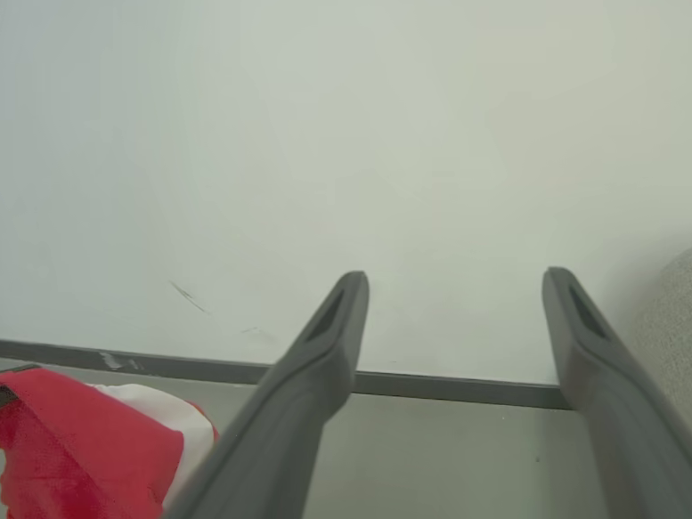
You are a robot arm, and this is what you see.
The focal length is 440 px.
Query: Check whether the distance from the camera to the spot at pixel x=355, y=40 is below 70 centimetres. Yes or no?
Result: yes
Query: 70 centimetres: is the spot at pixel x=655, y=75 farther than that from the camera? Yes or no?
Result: no
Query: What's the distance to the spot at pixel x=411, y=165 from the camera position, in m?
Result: The camera is 0.423 metres from the spot at pixel x=411, y=165.
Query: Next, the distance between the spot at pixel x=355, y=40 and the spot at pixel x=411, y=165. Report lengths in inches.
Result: ~4.6 inches
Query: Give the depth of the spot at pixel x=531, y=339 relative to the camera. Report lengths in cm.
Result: Maybe 50.7 centimetres.
